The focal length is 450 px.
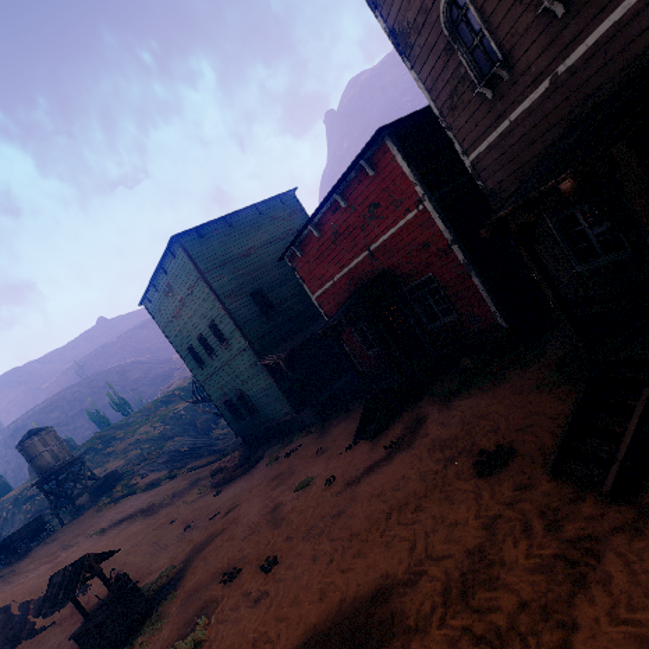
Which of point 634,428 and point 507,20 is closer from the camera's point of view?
point 634,428

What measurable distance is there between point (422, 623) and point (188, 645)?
5.40 metres

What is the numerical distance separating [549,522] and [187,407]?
4717 centimetres

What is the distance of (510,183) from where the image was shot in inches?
379

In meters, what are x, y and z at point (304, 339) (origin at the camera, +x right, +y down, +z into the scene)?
(-0.96, 0.79, 20.78)

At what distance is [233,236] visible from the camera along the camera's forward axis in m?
23.3

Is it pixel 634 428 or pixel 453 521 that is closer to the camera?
pixel 634 428

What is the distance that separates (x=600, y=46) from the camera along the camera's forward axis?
259 inches

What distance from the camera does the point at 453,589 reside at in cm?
553

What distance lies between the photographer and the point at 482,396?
10.6 m

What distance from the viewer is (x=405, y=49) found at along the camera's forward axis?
10.2 meters

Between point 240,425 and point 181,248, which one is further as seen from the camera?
point 240,425

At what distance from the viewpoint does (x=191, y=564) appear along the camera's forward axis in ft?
42.9

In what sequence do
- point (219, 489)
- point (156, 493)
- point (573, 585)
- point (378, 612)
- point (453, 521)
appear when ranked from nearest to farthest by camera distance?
point (573, 585), point (378, 612), point (453, 521), point (219, 489), point (156, 493)

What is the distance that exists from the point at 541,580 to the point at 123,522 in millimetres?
23834

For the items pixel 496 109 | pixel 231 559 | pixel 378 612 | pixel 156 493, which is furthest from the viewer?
pixel 156 493

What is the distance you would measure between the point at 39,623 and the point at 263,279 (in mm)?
17560

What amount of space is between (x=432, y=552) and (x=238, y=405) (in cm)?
2011

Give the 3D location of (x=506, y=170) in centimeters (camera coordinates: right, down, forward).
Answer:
(372, -309, 951)

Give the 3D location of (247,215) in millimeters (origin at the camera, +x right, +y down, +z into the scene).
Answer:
(-4096, -5603, 24201)

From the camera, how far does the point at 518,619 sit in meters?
4.58

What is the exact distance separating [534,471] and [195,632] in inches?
292

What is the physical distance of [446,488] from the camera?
8104 mm
